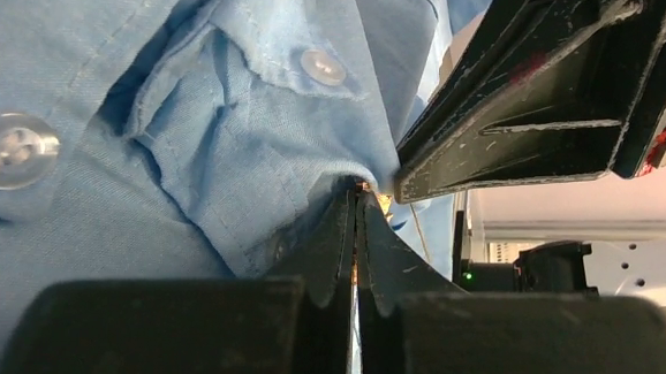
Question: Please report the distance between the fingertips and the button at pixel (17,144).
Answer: 10.1 cm, roughly.

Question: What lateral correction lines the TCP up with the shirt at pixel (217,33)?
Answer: I'd say 3.0 cm to the left.

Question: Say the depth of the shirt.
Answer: 9.6 cm or so.

